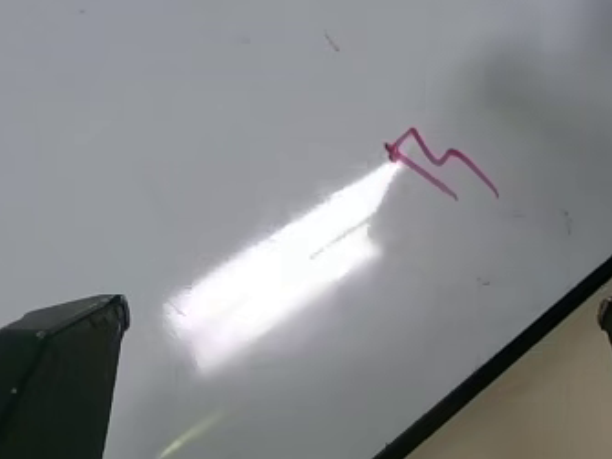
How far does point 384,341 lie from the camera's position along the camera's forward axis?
0.15 m

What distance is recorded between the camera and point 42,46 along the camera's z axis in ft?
0.51

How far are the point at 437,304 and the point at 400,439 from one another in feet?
0.10

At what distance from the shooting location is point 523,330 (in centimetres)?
16.0

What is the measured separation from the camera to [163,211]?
5.83 inches

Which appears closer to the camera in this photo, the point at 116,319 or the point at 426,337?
the point at 116,319

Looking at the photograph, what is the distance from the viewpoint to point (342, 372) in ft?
0.47

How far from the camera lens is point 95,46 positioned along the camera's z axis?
16.0cm

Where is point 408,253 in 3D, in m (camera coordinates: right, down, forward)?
(0.023, 0.006, 0.161)

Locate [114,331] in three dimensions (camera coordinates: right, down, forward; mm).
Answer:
(-26, 14, 97)

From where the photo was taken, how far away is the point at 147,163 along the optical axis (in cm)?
15.2

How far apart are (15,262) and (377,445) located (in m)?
0.08

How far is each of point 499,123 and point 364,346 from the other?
7.4cm

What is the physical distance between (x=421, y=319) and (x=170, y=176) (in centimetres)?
6.2

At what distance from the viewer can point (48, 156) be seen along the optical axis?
146mm

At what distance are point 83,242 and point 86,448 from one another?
0.214ft

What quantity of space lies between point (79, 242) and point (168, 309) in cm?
2.2

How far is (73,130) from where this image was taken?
0.491 feet

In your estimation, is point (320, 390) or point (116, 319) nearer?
point (116, 319)

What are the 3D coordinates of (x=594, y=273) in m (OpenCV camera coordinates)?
(0.071, 0.011, 0.173)
